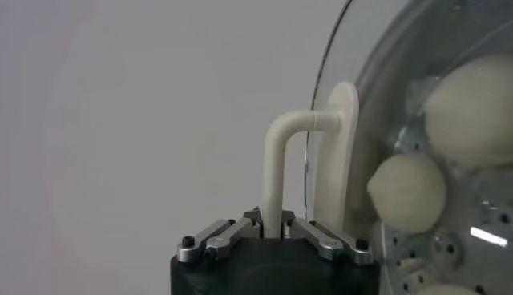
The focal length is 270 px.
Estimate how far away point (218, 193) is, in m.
0.508
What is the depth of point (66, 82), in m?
0.473
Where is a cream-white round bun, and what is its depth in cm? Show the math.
Location: (406, 190)
Opposite edges: (392, 157), (427, 229)
Span in the image = √((427 - 392)² + (229 - 157)²) = 80 px
Physical span ≈ 7.5 cm
Depth = focal length × physical span / span in the image = 270 × 7.5 / 80 = 25.3 cm
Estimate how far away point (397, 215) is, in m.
0.245
